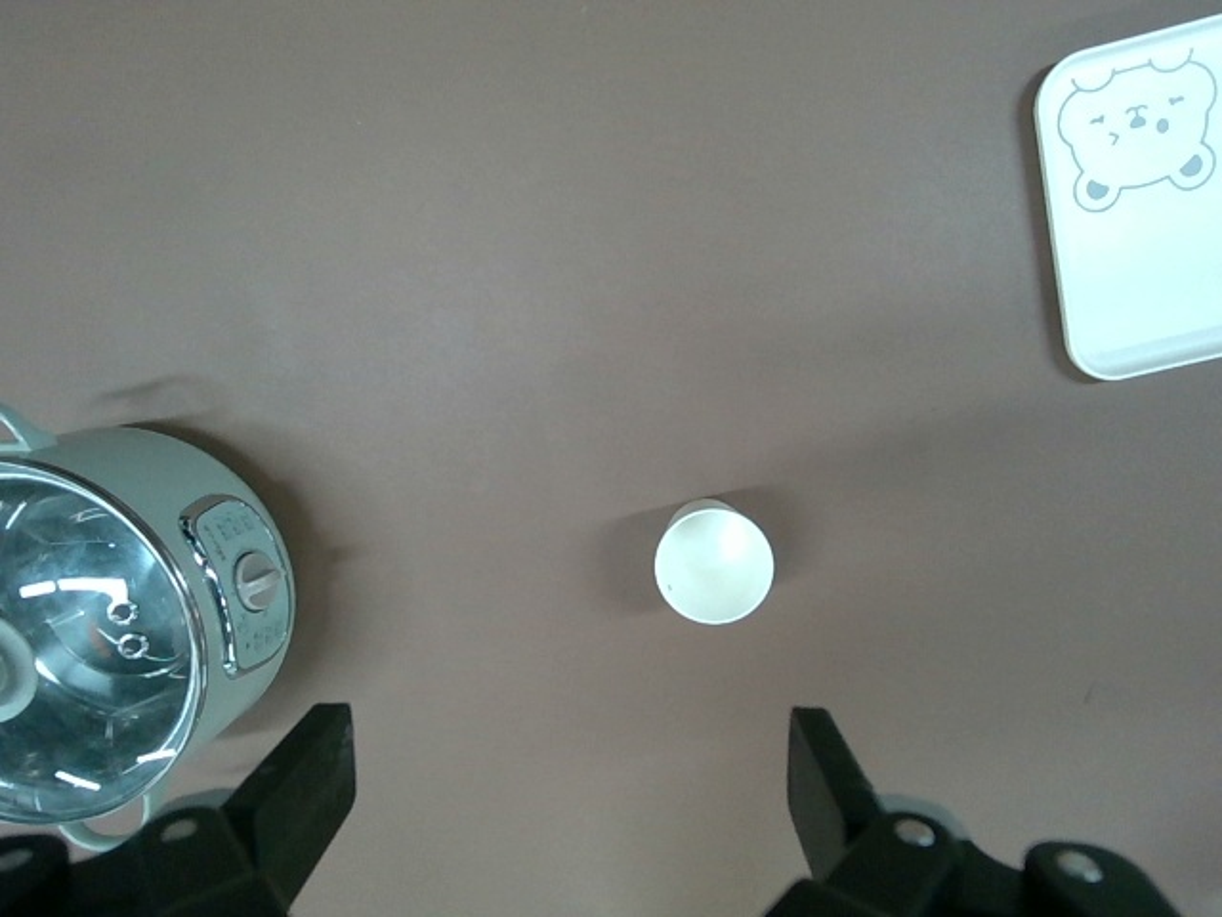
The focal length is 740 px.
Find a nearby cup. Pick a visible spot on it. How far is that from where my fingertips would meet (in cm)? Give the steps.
Where the fingertips would meet: pixel (570, 746), depth ~ 16.4 cm
Nearby cup: pixel (715, 562), depth ~ 48.8 cm
Ahead = object depth - fingertip depth = 48.8 - 16.4 = 32.4 cm
Right of the fingertips ~ 7.5 cm
Down from the fingertips ~ 0.1 cm
Distance = sqrt(ahead**2 + right**2 + down**2) = sqrt(32.4**2 + 7.5**2 + 0.1**2) = 33.3 cm
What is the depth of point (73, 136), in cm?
53.6
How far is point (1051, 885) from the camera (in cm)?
9.4
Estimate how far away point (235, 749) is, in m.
0.61
